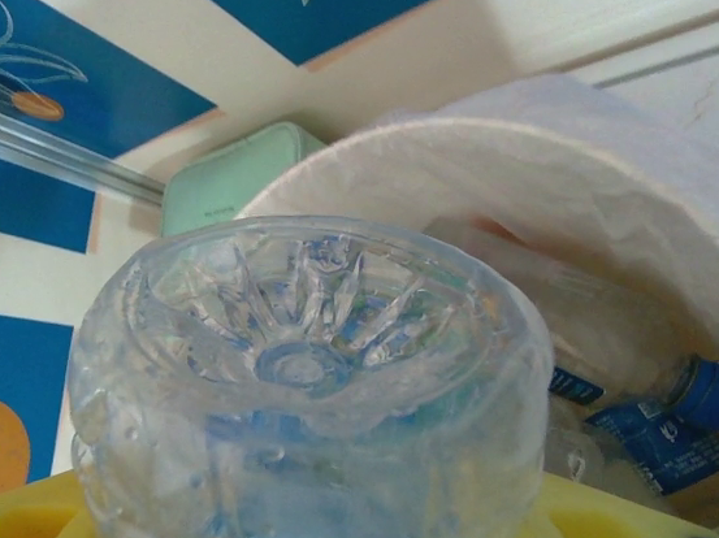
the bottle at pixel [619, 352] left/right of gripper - Right.
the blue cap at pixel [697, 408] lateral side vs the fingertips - Right.
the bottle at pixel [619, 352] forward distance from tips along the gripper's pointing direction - 15.0 centimetres.
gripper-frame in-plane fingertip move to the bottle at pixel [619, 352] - Right: 15.9 centimetres; down: 6.9 centimetres.
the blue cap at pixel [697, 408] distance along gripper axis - 11.9 centimetres.
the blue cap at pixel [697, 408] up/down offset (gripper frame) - Down: 7.9 centimetres.
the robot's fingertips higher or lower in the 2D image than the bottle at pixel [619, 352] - Lower.
